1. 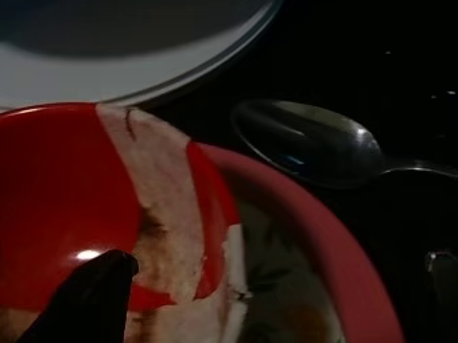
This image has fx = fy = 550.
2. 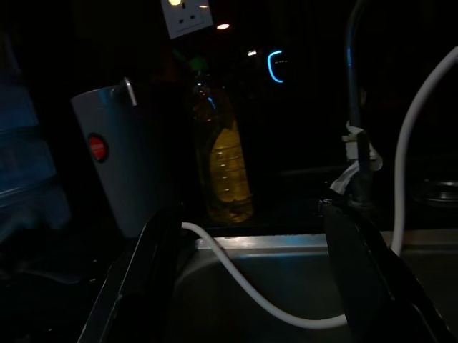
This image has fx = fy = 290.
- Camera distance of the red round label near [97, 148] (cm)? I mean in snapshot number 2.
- Maybe 44.1 centimetres.
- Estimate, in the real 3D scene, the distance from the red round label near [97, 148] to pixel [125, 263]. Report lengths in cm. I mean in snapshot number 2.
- Approximately 41.2 centimetres.
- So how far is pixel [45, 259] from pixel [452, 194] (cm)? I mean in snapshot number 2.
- I get 60.8 centimetres.
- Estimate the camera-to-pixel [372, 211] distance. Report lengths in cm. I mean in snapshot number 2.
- The camera is 40.2 centimetres from pixel [372, 211].
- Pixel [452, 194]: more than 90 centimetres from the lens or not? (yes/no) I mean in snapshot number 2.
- no
